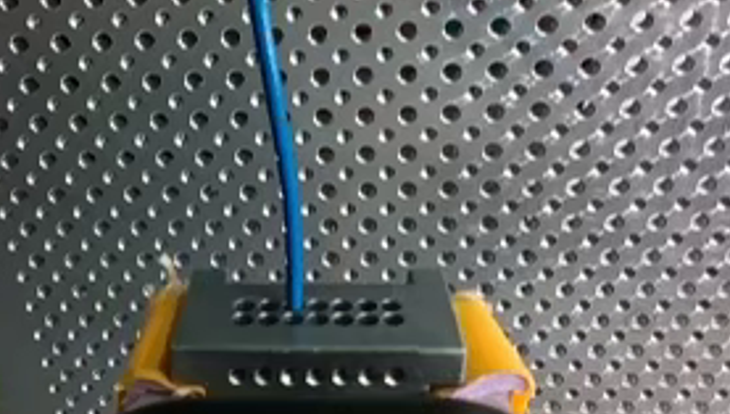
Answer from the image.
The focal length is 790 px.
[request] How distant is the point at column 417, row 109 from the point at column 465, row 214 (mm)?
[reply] Around 62 mm.
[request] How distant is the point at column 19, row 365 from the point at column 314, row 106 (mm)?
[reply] Around 243 mm.
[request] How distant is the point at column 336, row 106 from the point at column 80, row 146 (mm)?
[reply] Around 130 mm.
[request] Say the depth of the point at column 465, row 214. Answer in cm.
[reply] I'd estimate 40.2 cm.
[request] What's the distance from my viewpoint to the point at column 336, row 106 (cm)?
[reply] It's about 37.4 cm away.
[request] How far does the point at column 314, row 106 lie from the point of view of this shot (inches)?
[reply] It's roughly 14.7 in from the lens.
